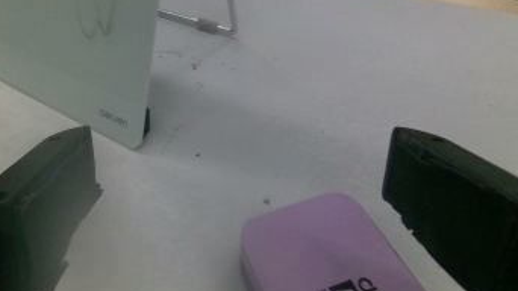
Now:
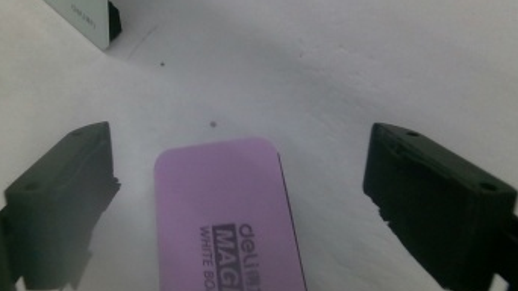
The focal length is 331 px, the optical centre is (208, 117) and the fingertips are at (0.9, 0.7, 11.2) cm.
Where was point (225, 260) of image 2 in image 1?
out of view
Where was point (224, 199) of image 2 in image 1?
[329, 255]
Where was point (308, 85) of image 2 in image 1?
[340, 155]
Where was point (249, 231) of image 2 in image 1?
[369, 284]
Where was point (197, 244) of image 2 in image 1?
out of view
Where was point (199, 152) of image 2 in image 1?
[284, 214]
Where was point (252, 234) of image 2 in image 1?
[374, 287]
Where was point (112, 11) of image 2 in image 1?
[147, 109]
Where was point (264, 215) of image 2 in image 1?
[376, 265]
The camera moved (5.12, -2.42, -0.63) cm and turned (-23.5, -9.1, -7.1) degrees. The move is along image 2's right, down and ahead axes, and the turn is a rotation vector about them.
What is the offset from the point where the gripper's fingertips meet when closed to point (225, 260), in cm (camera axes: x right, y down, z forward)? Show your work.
Same point in image 1: out of view, so can't triangulate
Estimated depth ~ 11.5 cm
Right of the camera = (x - centre x) * depth / focal length = (225 - 208) * 11.5 / 331 = 0.6 cm
Down from the camera = (y - centre y) * depth / focal length = (260 - 117) * 11.5 / 331 = 5.0 cm
Offset = (right, down, depth) - fingertips = (0.6, 5.0, 11.5) - (0.9, 0.7, 11.2) = (-0.3, 4.3, 0.3) cm
Is that point where the fingertips would close? no
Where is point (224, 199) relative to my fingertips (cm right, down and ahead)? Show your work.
Same point in image 1: (329, 255)
Lens distortion: small
Without the rotation = (329, 255) rotated by (23.5, 9.1, 7.1) degrees = (369, 133)
Disparity in x = 369 - 224 = 145 px
Pixels from centre = 369 - 208 = 161 px
Depth = (focal length * move right - pixels from centre * move ahead) / disparity = (331 * 5.12 - 161 * (-0.63)) / 145 = (1694.72 - (-101.43)) / 145 = 1796.15 / 145 = 12.4 cm
Right of the camera = (x - centre x) * depth / focal length = (224 - 208) * 12.4 / 331 = 0.6 cm
Down from the camera = (y - centre y) * depth / focal length = (199 - 117) * 12.4 / 331 = 3.1 cm
Offset = (right, down, depth) - fingertips = (0.6, 3.1, 12.4) - (0.9, 0.7, 11.2) = (-0.3, 2.4, 1.2) cm
Is that point where the fingertips would close? no
